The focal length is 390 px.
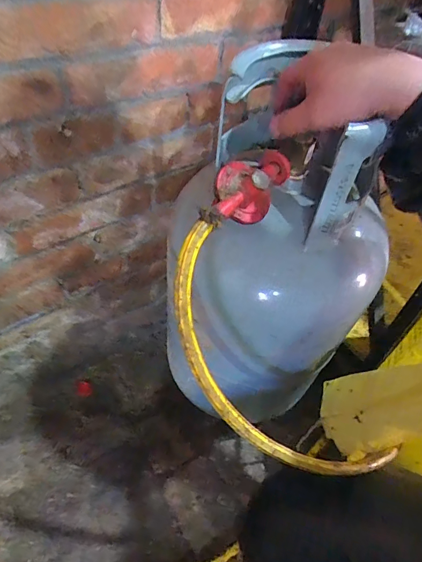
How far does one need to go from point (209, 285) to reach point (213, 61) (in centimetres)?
35.4

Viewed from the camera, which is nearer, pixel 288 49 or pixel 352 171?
pixel 352 171

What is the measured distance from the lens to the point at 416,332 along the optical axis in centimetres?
64.5

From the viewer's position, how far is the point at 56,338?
76.5 cm

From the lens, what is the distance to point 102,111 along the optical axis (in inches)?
21.29

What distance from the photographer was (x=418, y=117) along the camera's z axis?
0.33 m

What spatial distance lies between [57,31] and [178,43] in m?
0.16

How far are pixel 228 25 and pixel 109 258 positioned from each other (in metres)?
0.42

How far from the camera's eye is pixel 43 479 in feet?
2.47

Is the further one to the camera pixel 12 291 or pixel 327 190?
pixel 12 291

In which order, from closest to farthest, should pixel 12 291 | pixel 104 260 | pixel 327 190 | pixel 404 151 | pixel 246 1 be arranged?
pixel 404 151
pixel 327 190
pixel 246 1
pixel 12 291
pixel 104 260

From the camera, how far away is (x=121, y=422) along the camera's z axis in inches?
32.63

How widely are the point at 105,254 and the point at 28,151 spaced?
0.764 feet

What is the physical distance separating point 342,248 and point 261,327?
0.14 metres

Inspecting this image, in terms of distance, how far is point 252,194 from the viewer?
412 mm

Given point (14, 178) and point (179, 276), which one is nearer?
point (179, 276)

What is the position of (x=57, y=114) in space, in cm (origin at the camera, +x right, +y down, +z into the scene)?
(-19.4, -21.1, 50.2)

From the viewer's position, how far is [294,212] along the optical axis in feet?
1.57

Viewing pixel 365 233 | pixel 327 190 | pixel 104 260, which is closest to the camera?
pixel 327 190

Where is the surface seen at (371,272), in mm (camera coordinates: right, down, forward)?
(214, -11, 519)

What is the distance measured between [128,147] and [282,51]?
0.26 m

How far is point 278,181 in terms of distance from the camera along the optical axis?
0.44 m

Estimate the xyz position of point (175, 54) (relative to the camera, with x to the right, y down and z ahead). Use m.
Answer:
(-0.049, -0.313, 0.549)
